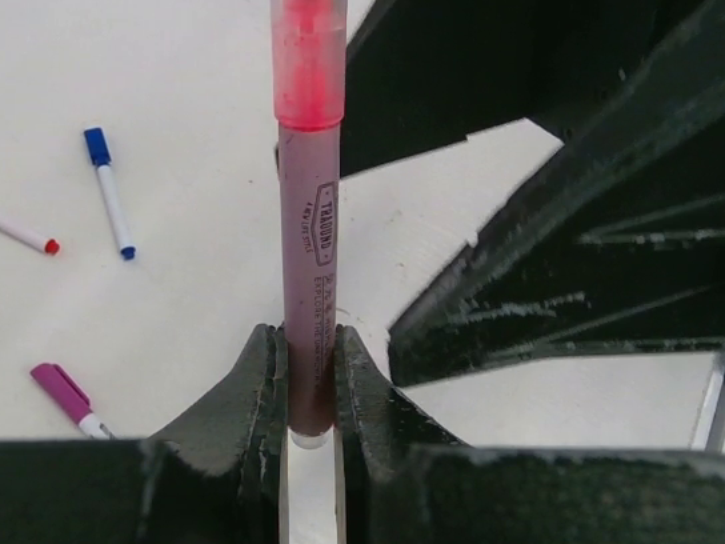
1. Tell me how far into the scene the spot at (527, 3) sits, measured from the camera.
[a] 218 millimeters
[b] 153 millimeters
[b]
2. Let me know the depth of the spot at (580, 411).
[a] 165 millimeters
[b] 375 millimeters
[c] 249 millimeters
[b]
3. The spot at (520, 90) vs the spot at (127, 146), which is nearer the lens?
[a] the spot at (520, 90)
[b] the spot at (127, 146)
[a]
